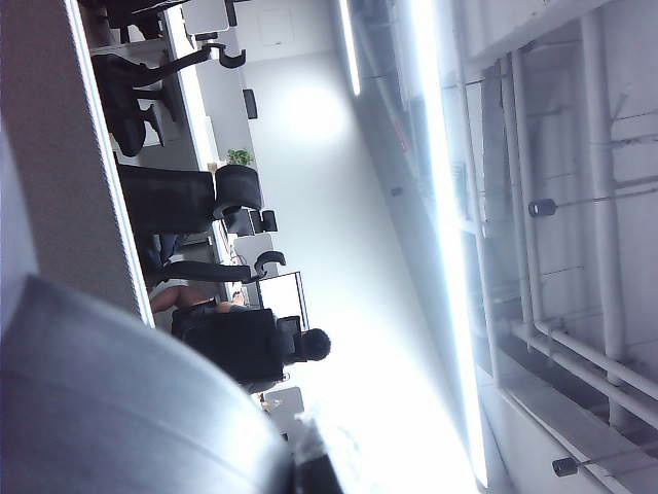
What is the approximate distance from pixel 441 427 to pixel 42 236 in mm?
4365

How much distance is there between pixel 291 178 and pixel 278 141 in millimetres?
398

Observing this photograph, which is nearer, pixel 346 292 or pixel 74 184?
pixel 74 184

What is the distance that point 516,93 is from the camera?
3.176 m

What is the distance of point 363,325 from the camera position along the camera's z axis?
435.9cm

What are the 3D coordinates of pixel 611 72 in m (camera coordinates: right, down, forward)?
(1.543, -0.966, 2.620)

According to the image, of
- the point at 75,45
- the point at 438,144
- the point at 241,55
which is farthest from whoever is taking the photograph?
the point at 438,144

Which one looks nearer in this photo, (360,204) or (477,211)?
(477,211)

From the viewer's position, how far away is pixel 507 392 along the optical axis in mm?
3691

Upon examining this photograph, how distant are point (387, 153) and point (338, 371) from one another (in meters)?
2.180

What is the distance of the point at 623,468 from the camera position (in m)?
2.686

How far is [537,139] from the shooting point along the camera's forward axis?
131.32 inches

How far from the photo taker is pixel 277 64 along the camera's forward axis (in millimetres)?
4749

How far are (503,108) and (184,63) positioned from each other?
218.1 centimetres

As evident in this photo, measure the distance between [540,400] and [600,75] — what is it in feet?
7.511

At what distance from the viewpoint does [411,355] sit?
169.81 inches

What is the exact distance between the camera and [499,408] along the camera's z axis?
12.486 feet

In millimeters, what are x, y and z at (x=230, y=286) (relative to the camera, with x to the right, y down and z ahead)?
(-764, 301, 3431)

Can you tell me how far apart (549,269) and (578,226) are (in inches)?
18.29

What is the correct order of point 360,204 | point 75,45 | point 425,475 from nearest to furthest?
1. point 75,45
2. point 425,475
3. point 360,204

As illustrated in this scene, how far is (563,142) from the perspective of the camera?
3.174 meters

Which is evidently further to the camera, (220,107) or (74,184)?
(220,107)

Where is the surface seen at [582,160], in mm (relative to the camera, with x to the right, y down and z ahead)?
(1611, -556, 3060)
